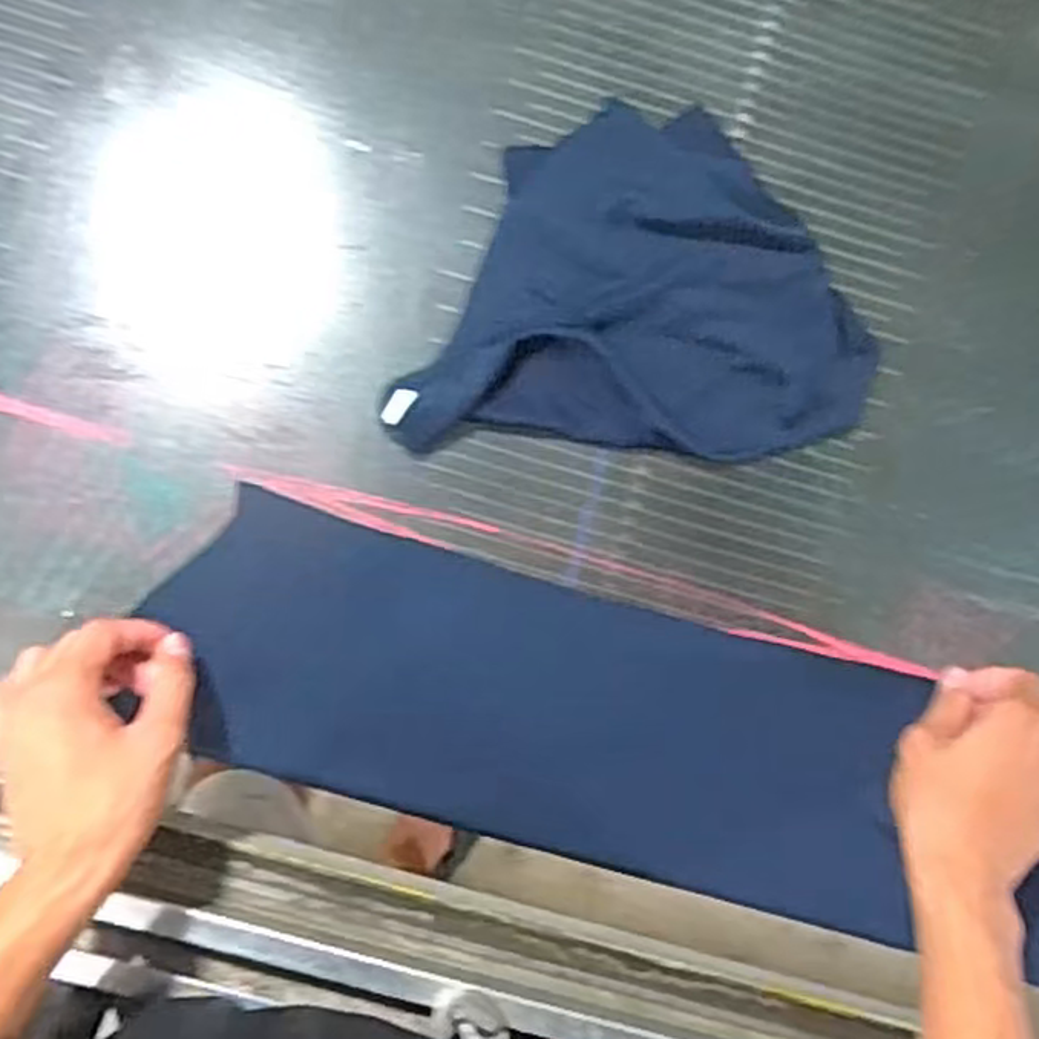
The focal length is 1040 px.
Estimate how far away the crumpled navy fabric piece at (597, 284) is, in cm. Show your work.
Opposite edges: (386, 390), (871, 387)
True size ≈ 27.8 cm
Size in pixels = √((871 - 386)² + (390 - 387)²) = 485 px
Depth = focal length · true size / size in pixels = 1040 · 27.8 / 485 = 59.6 cm
